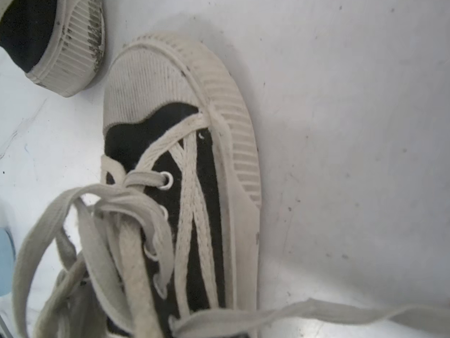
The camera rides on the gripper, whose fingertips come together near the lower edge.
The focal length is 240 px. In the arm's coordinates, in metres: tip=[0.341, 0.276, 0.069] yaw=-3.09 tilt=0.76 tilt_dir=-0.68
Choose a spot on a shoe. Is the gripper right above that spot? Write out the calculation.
Shoe: at (40, 16)
Going straight down, the gripper lands at: (257, 293)
Offset right in the image ≈ -0.144 m
Offset up in the image ≈ 0.173 m
Image right, in the arm's axes = (cos(yaw), sin(yaw)) = (cos(-3.09), sin(-3.09)) = (-0.999, -0.052)
Image up, in the arm's axes = (-sin(yaw), cos(yaw)) = (0.052, -0.999)
Move = offset right · image right + offset up · image up = -0.144 · (-0.999, -0.052) + 0.173 · (0.052, -0.999) = (0.153, -0.165) m
Goal = tip + move = (0.341, 0.276) + (0.153, -0.165) = (0.494, 0.111) m
Length of the move = √(0.153² + (-0.165)²) = 0.225 m
Lined up (within 0.02 m)? 0.225 ≥ 0.02, so no
